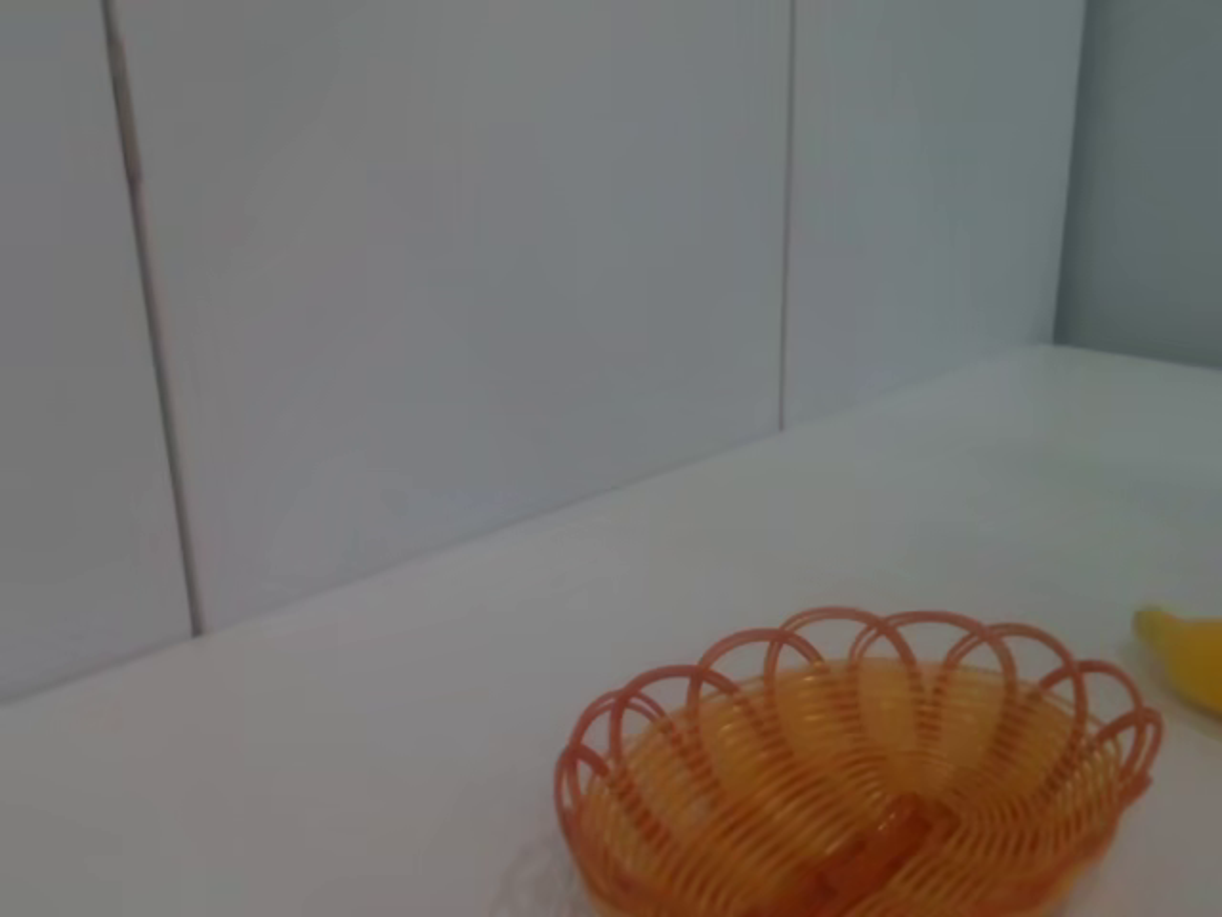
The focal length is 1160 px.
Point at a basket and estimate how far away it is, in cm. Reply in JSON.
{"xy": [860, 784], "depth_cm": 34.9}
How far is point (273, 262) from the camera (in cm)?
45.1
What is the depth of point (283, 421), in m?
0.472
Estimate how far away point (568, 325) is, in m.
0.572
